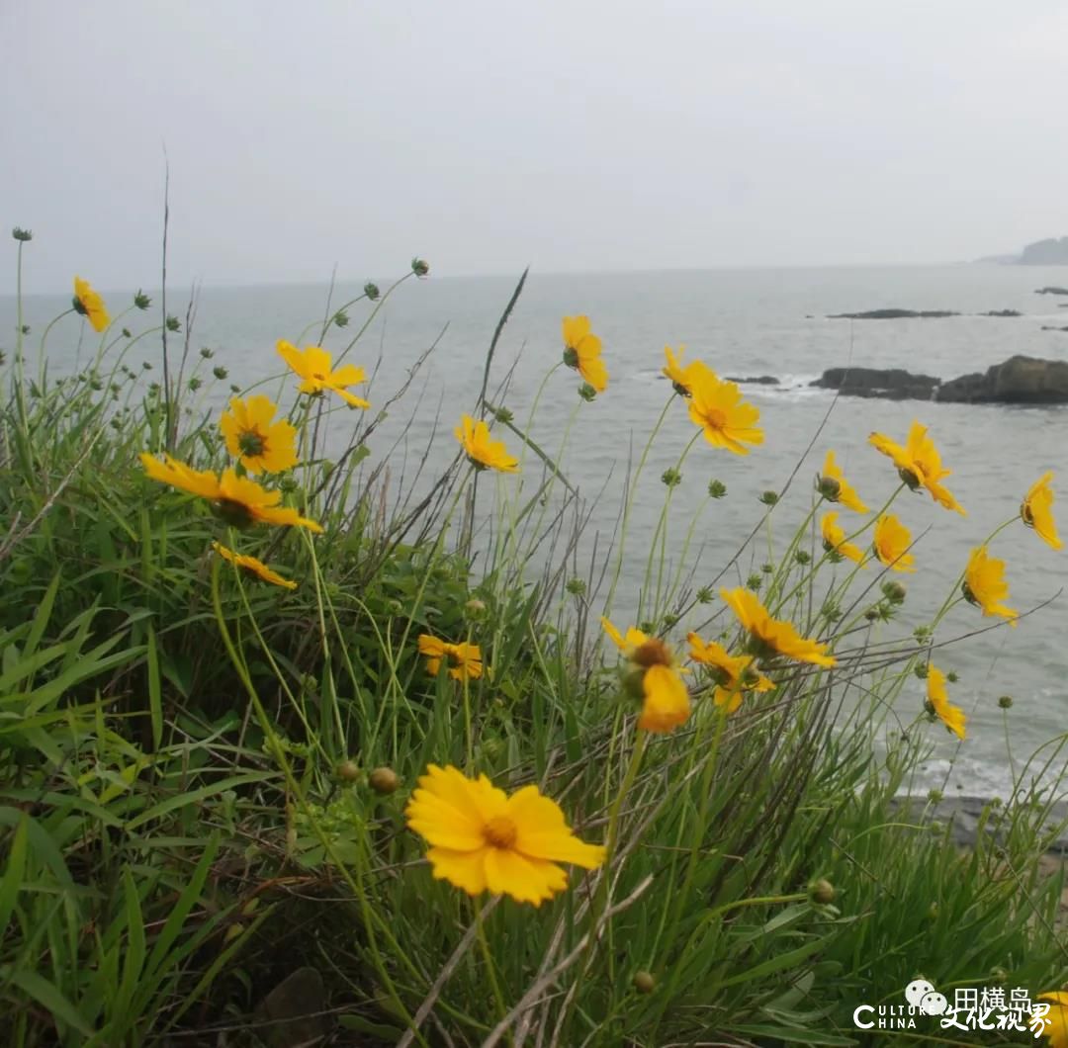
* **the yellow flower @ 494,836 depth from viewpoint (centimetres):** 42.1
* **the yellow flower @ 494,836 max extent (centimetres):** 5.4
